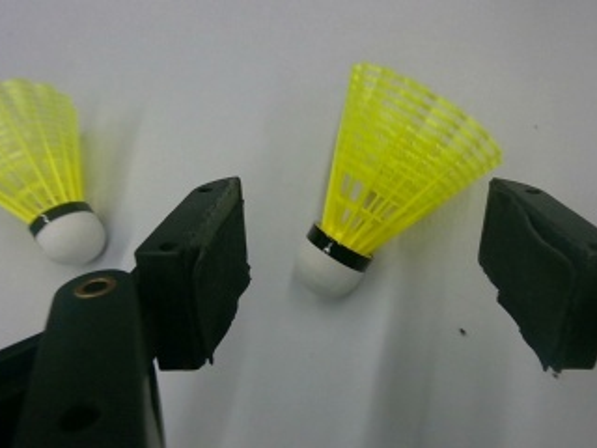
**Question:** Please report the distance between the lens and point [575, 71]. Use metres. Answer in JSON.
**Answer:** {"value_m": 0.168}

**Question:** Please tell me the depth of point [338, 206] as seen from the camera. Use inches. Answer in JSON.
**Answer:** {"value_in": 5.9}

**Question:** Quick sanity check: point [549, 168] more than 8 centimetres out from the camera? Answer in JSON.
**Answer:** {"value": true}

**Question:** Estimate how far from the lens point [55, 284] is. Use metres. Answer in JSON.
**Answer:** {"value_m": 0.206}

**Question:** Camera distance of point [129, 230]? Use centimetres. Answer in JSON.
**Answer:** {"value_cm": 20.5}

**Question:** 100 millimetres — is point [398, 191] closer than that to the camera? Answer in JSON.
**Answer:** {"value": false}

